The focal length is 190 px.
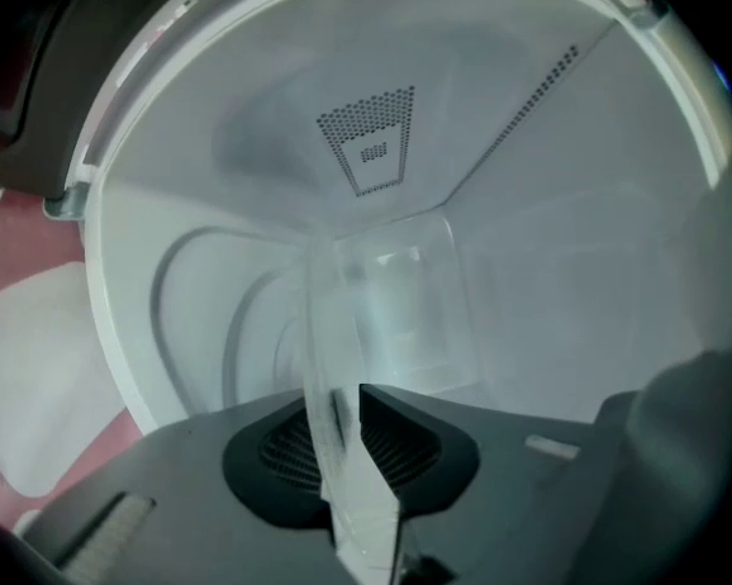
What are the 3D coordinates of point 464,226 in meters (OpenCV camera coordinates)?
(0.119, -0.080, 0.213)

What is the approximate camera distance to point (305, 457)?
0.234ft

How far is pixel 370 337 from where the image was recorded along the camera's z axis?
29.6 cm

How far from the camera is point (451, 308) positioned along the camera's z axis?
0.275 metres

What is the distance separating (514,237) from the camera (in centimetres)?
13.1

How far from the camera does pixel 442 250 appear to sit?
26.6 cm

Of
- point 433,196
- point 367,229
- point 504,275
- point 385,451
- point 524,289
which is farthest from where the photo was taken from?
point 367,229

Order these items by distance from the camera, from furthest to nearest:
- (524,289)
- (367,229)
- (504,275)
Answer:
(367,229)
(504,275)
(524,289)

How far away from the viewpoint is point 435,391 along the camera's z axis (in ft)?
0.941

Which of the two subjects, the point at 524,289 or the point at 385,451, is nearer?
the point at 385,451

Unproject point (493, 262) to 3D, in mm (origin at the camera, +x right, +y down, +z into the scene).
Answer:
(128, -30, 175)

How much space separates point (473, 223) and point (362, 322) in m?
0.200

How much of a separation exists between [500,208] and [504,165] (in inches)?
1.48

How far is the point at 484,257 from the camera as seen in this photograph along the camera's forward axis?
189 millimetres

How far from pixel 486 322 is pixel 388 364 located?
0.162 m

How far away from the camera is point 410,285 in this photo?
0.936ft

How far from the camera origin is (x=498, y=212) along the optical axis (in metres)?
0.140

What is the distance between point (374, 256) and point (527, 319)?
0.207m

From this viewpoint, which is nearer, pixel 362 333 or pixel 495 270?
pixel 495 270

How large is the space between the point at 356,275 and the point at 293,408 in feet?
0.741

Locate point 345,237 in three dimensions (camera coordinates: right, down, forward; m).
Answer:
(-0.030, -0.080, 0.269)

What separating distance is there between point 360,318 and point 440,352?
0.450ft

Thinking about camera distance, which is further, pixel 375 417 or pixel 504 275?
pixel 504 275
